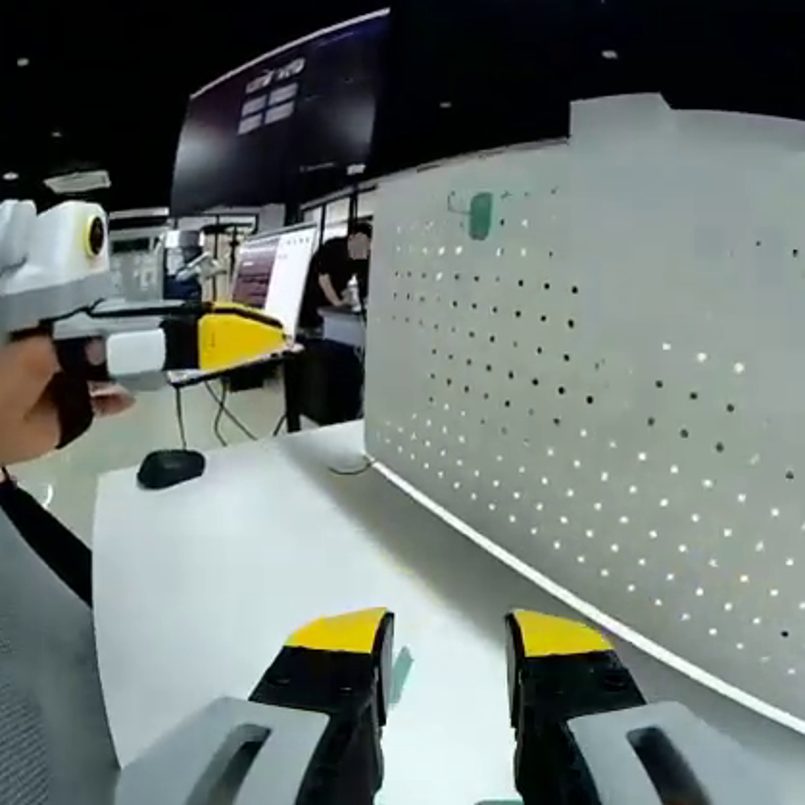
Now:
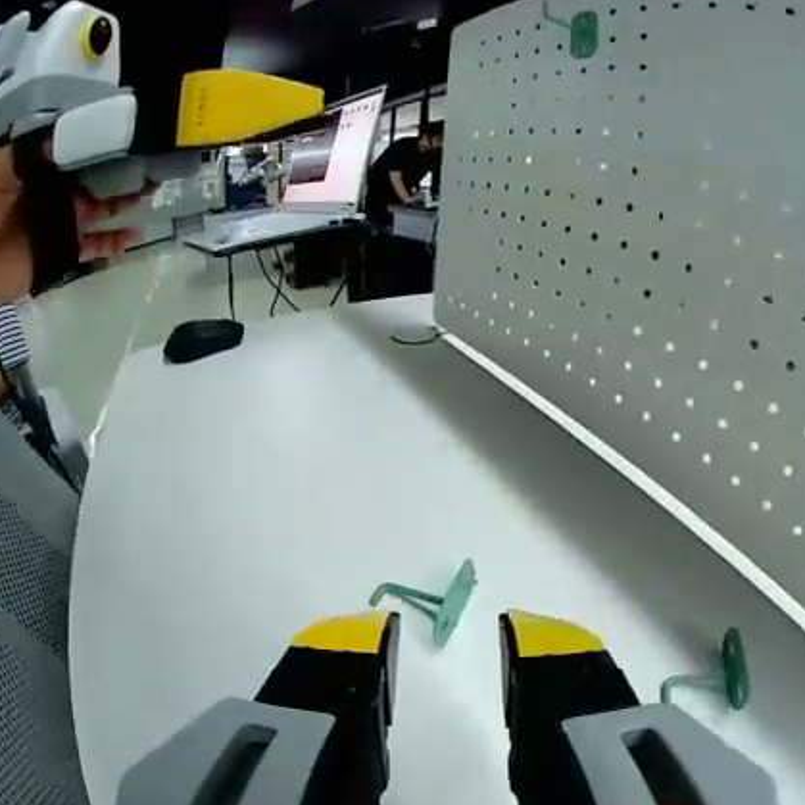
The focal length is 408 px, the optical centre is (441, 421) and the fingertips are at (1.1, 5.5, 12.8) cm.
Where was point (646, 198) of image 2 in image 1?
[553, 343]
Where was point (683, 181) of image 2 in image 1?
[587, 328]
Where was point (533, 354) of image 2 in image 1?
[461, 475]
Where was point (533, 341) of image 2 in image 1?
[458, 465]
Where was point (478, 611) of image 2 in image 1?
[415, 692]
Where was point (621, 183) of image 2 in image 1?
[531, 333]
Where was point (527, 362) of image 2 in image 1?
[454, 483]
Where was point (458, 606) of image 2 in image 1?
[399, 683]
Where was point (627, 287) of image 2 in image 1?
[539, 416]
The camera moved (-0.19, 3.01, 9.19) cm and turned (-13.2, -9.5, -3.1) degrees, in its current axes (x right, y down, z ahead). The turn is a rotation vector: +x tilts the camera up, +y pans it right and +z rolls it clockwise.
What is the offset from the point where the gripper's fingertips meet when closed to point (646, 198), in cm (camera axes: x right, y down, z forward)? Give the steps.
Match in image 1: (553, 343)
Lens distortion: too large to triangulate
Depth by eye: about 20.0 cm
Right of the camera: about 12.6 cm
Down from the camera: about -13.7 cm
Offset = (right, down, depth) - fingertips = (12.6, -13.7, 20.0) - (1.1, 5.5, 12.8) = (11.5, -19.2, 7.2) cm
Between the fingers? no
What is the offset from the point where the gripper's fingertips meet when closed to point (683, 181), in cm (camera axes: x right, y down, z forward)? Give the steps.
Match in image 1: (587, 328)
Lens distortion: too large to triangulate
Depth by eye: about 17.4 cm
Right of the camera: about 14.0 cm
Down from the camera: about -13.9 cm
Offset = (right, down, depth) - fingertips = (14.0, -13.9, 17.4) - (1.1, 5.5, 12.8) = (12.9, -19.4, 4.6) cm
Between the fingers? no
